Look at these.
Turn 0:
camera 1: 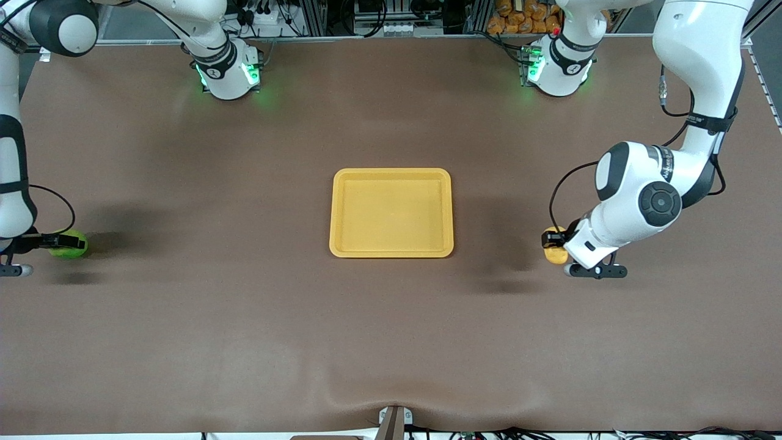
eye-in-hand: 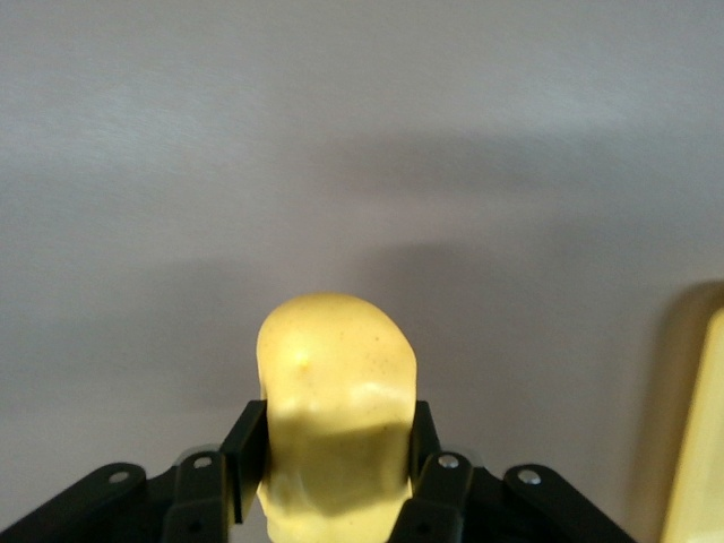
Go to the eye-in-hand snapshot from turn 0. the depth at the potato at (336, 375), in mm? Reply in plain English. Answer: 133 mm, roughly.
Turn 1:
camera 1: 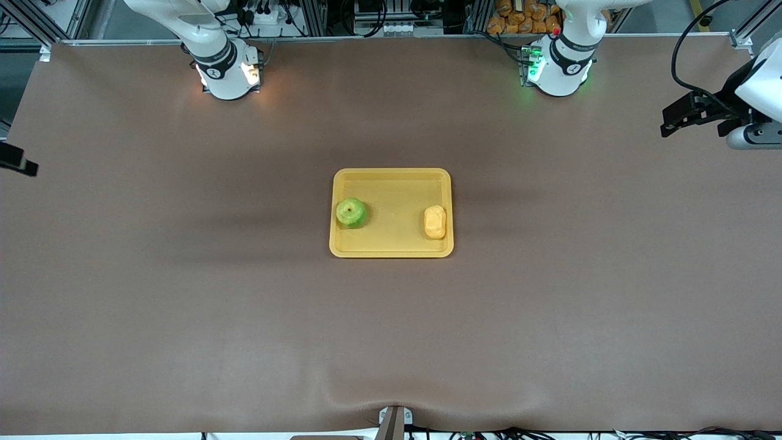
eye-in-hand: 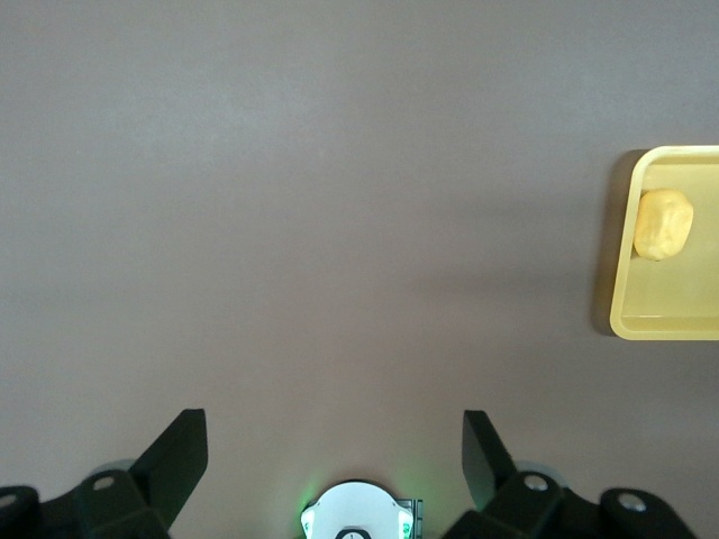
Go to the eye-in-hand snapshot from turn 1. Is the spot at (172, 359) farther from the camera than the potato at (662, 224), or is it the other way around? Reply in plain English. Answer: The spot at (172, 359) is further away.
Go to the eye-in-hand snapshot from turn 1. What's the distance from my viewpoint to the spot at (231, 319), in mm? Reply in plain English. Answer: Looks like 640 mm.
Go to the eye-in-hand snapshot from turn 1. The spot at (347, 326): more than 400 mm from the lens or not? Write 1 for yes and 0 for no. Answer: 1
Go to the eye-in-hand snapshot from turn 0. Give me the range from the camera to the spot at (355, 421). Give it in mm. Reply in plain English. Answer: It's 133 mm away.
